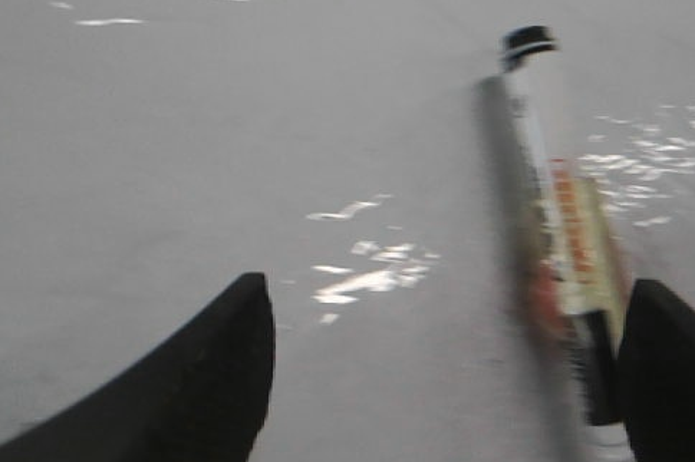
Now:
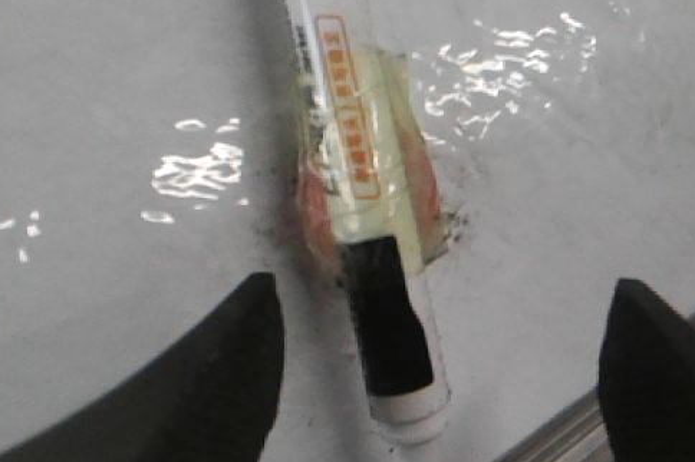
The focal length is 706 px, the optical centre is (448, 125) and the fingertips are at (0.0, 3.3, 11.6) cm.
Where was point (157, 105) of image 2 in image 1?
[440, 226]
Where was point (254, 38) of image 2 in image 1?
[498, 175]
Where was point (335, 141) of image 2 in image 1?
[561, 244]
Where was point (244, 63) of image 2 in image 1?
[493, 194]
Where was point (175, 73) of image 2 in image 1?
[451, 204]
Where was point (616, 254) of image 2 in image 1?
out of view
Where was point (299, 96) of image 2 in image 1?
[532, 214]
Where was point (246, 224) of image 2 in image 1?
[496, 306]
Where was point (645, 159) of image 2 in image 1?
out of view
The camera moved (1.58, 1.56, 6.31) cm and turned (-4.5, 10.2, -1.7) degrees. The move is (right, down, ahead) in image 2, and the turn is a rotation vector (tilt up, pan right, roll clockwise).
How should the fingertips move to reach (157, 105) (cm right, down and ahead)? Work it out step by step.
In image 1: (440, 226)
Lens distortion: small
Corrected for the turn = (440, 226) rotated by (4.5, -10.2, 1.7) degrees = (311, 169)
Disparity in x = 311 - 157 = 154 px
Pixels from centre = 311 - 448 = -137 px
Depth = (focal length · move right - pixels from centre · move ahead) / disparity = (706 · 1.58 - (-137) · 6.31) / 154 = (1115.48 - (-864.47)) / 154 = 1979.95 / 154 = 12.9 cm
Right of the camera = (x - centre x) · depth / focal length = (157 - 448) · 12.9 / 706 = -5.3 cm
Down from the camera = (y - centre y) · depth / focal length = (105 - 125) · 12.9 / 706 = -0.4 cm
From the fingertips = (right, down, depth) - fingertips = (-5.3, -0.4, 12.9) - (0.0, 3.3, 11.6) = (-5.3, -3.7, 1.3) cm
Between the fingers? no
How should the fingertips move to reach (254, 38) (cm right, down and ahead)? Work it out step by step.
In image 1: (498, 175)
Lens distortion: small
Corrected for the turn = (498, 175) rotated by (4.5, -10.2, 1.7) degrees = (371, 119)
Disparity in x = 371 - 254 = 117 px
Pixels from centre = 371 - 448 = -77 px
Depth = (focal length · move right - pixels from centre · move ahead) / disparity = (706 · 1.58 - (-77) · 6.31) / 117 = (1115.48 - (-485.87)) / 117 = 1601.35 / 117 = 13.7 cm
Right of the camera = (x - centre x) · depth / focal length = (254 - 448) · 13.7 / 706 = -3.8 cm
Down from the camera = (y - centre y) · depth / focal length = (38 - 125) · 13.7 / 706 = -1.7 cm
From the fingertips = (right, down, depth) - fingertips = (-3.8, -1.7, 13.7) - (0.0, 3.3, 11.6) = (-3.8, -5.0, 2.1) cm
Between the fingers? no
